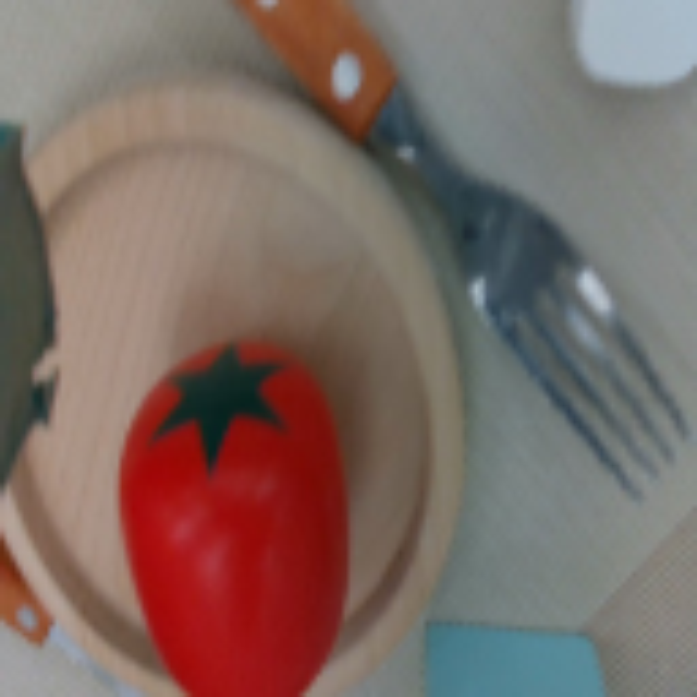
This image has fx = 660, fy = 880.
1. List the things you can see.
I can see a red tomato, a round wooden plate, a fork, part of another orange-brown handle, and parts of a dark greenish object, a white object and a blue object.
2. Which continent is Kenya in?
Kenya is in Africa.
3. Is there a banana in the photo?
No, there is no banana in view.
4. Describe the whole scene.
A round wooden plate sits on a pale surface with a shiny red toy-like tomato resting on it. A metal fork with an orange-brown handle lies beside the plate. Parts of other things show at the edges, including a dark greenish object, a white one and a blue one.
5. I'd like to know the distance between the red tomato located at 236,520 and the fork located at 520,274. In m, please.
About 0.083 metres.
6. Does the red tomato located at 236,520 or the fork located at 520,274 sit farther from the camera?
The fork, I'd say.
